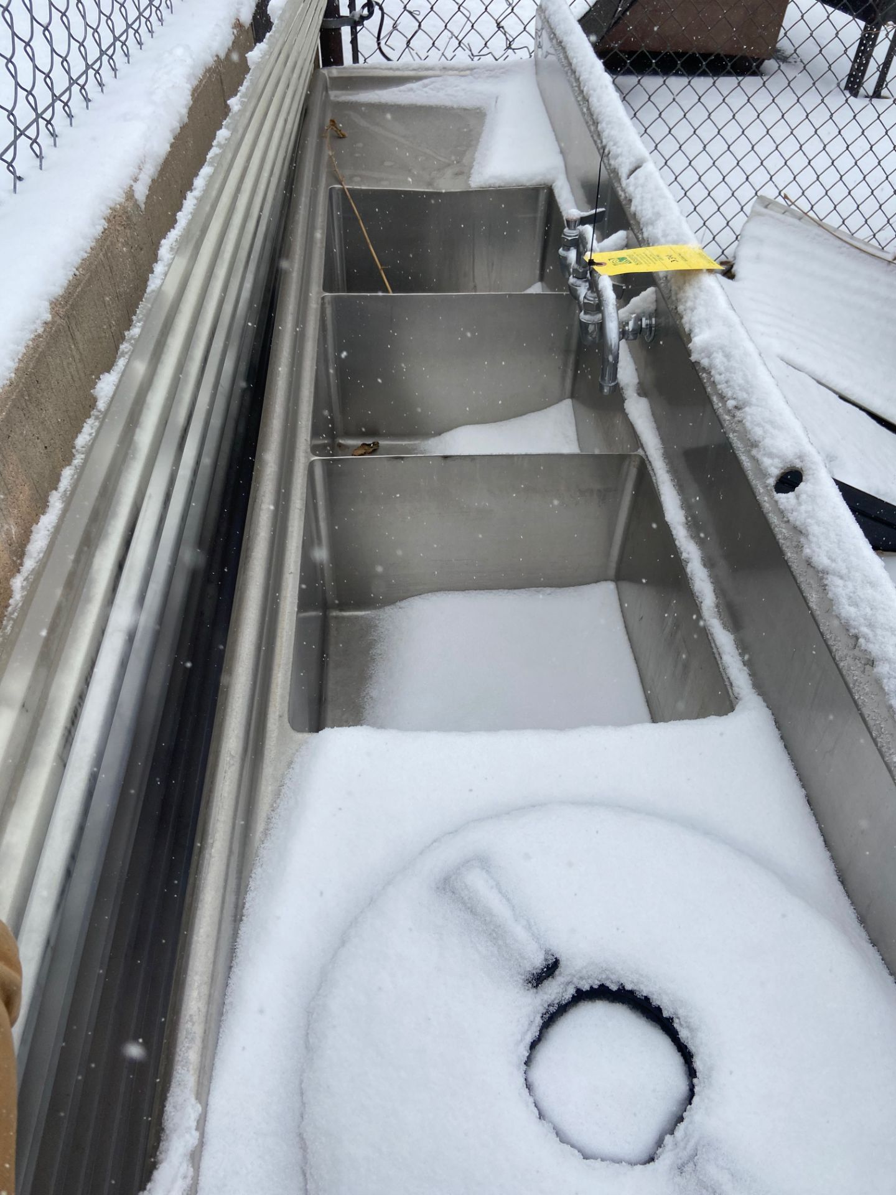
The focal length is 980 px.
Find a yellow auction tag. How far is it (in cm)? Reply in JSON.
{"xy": [653, 259], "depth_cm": 112.9}
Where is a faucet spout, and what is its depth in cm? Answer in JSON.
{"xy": [608, 335], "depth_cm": 119.5}
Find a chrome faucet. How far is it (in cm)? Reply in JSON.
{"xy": [597, 301], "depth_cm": 128.5}
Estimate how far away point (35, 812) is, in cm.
64.5
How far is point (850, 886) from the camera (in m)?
0.799
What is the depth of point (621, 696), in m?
1.169
